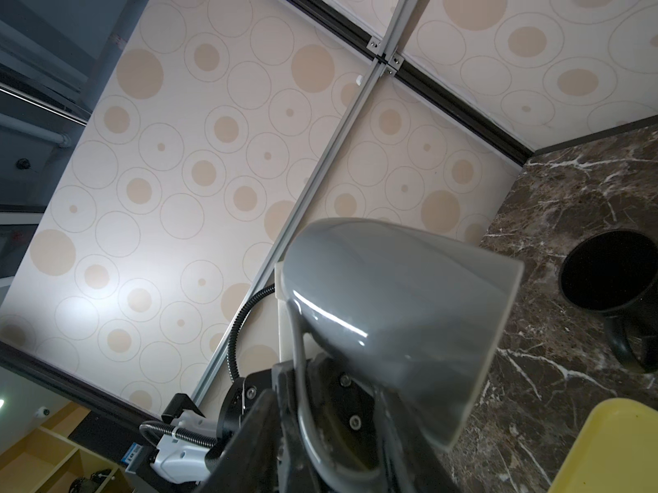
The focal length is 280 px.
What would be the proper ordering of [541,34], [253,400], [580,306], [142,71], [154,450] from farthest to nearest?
[142,71], [541,34], [154,450], [580,306], [253,400]

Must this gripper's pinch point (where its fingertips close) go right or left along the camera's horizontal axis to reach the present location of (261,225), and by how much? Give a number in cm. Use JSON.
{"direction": "left", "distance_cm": 16.7}

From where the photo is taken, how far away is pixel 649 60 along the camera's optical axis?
38.9cm

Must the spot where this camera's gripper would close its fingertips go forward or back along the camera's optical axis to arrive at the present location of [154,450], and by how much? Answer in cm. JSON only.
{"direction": "forward", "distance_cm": 23.3}

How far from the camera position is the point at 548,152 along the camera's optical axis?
61.7 cm

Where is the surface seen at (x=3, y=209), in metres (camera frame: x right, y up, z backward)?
(-2.053, 0.218, -1.731)

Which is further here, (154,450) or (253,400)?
(154,450)

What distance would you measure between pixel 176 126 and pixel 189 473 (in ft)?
2.129

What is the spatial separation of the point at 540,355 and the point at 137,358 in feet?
2.803

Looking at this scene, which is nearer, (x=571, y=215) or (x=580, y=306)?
(x=580, y=306)

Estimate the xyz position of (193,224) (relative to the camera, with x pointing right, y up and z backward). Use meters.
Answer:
(-0.335, 0.052, -0.679)

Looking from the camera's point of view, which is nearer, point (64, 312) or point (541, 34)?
point (541, 34)

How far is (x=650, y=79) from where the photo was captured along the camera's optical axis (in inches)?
15.95

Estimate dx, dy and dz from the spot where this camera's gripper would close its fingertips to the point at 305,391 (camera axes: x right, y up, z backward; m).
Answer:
(-0.008, -0.007, -0.020)

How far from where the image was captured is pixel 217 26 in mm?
643

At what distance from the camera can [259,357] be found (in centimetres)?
72.2

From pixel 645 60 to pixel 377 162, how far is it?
1.483 feet

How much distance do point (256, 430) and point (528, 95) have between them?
72.1 cm

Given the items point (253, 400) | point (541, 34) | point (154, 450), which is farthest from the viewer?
point (541, 34)

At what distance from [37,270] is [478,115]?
112.7 centimetres

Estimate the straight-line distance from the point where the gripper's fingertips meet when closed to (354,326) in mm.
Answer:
29

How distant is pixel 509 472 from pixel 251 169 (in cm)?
69.9

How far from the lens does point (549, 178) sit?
561 millimetres

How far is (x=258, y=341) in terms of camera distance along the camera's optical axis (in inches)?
28.26

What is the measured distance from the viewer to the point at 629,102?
45.2 centimetres

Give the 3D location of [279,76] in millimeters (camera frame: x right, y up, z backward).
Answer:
(-121, 386, -662)

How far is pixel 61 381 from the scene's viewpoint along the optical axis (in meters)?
0.668
